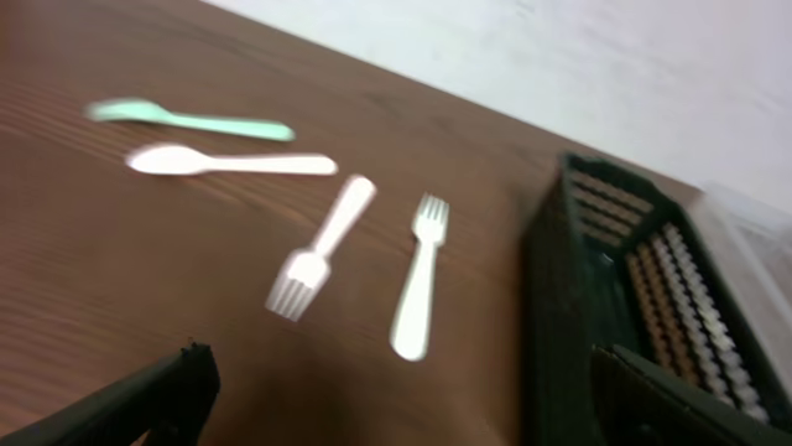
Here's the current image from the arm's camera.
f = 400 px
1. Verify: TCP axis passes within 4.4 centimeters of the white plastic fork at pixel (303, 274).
No.
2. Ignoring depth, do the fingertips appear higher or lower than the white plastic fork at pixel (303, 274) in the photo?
Lower.
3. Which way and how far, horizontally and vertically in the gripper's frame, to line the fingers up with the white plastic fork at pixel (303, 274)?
6.6 centimeters to the left, then 8.3 centimeters down.
